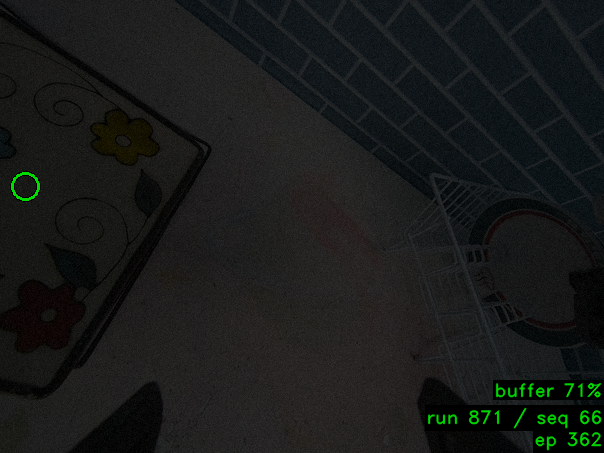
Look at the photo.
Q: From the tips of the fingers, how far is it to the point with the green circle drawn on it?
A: 22.3 cm
